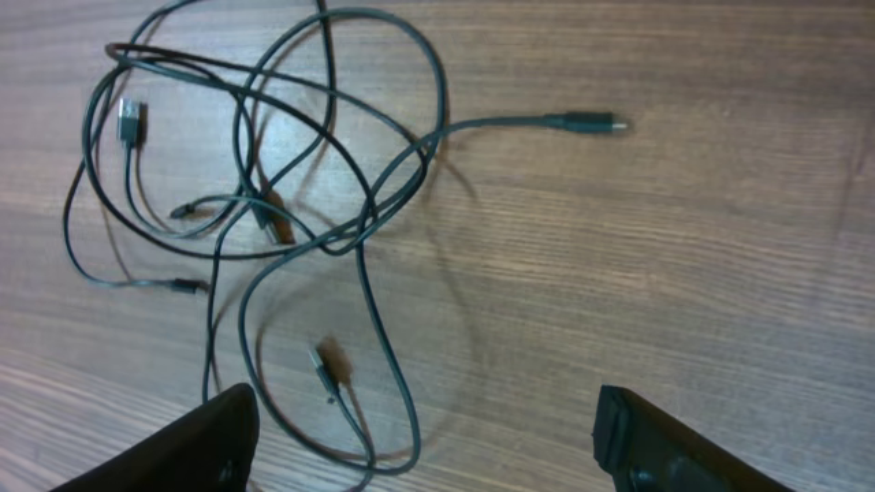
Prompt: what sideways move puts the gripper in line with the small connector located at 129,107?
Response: Taken left-right from the claw, the small connector located at 129,107 is located 8.7in to the left.

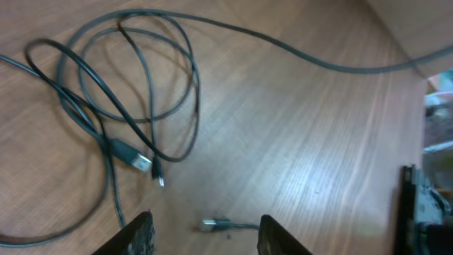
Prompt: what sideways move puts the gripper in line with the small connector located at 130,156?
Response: Taken left-right from the claw, the small connector located at 130,156 is located 2.7in to the left.

